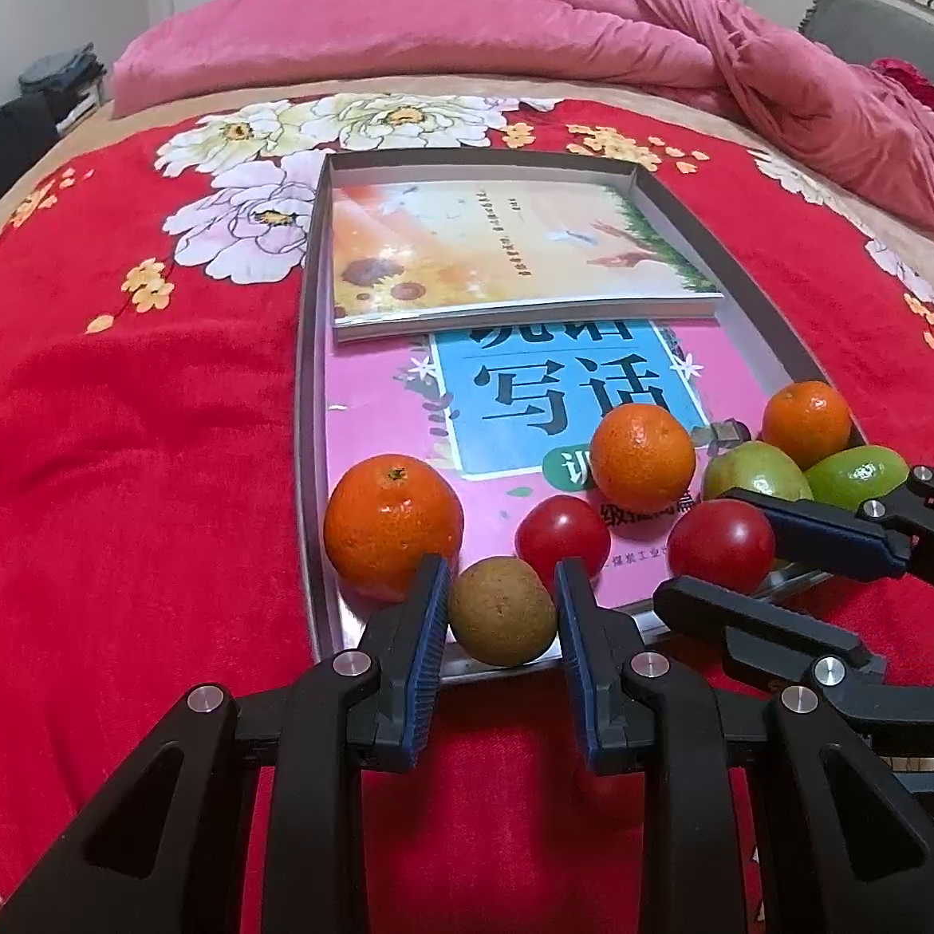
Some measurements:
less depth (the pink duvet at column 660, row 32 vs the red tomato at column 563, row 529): red tomato
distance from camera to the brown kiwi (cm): 10.2
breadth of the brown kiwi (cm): 2.3
